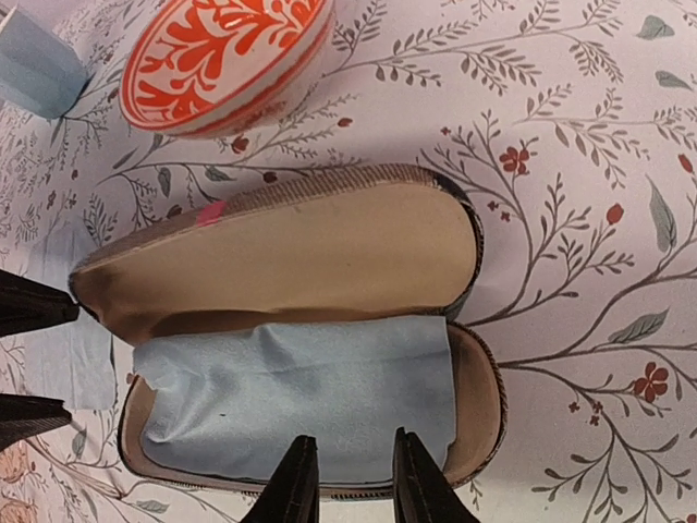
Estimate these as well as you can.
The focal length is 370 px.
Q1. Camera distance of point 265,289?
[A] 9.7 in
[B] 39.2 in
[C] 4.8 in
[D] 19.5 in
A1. [C]

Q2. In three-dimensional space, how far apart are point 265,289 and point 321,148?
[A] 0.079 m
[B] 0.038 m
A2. [A]

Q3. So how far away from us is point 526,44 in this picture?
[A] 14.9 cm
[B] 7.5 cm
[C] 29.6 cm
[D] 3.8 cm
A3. [A]

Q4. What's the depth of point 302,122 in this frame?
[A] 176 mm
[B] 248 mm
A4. [A]

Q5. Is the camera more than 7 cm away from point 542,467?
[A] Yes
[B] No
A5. [A]

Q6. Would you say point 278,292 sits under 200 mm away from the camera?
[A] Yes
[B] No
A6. [A]

